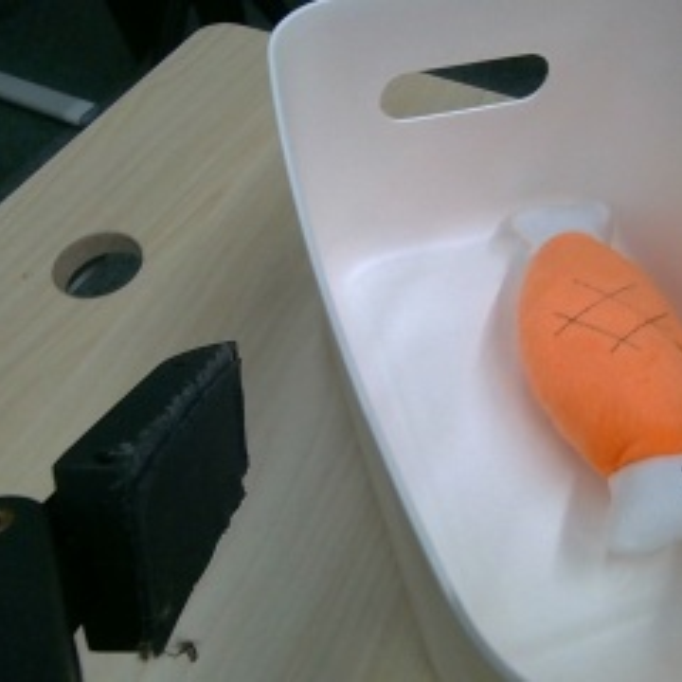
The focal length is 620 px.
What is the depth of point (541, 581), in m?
0.258
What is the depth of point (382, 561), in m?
0.264
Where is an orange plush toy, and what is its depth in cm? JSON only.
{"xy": [603, 342], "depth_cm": 25.8}
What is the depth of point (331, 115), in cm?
26.9
